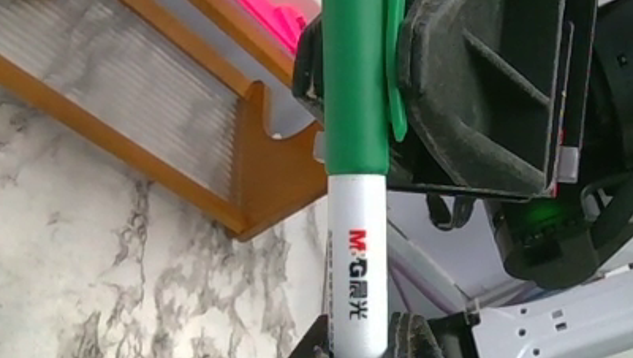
From where the picture was taken, the spot at x=124, y=236 is about 20 inches away.
The spot at x=124, y=236 and the spot at x=16, y=62 sit about 5 inches from each other.
From the spot at x=258, y=48 to the spot at x=220, y=41 it is 9 inches.
From where the picture was taken, the spot at x=16, y=62 is about 20 inches away.
Comparing the spot at x=557, y=113 with the spot at x=49, y=200, the nearer to the camera is the spot at x=557, y=113.
The spot at x=220, y=41 is at a depth of 27 inches.
The depth at the spot at x=258, y=48 is 18 inches.
In the real scene, the spot at x=103, y=350 and the spot at x=49, y=200 are separated by 4 inches, point to point.
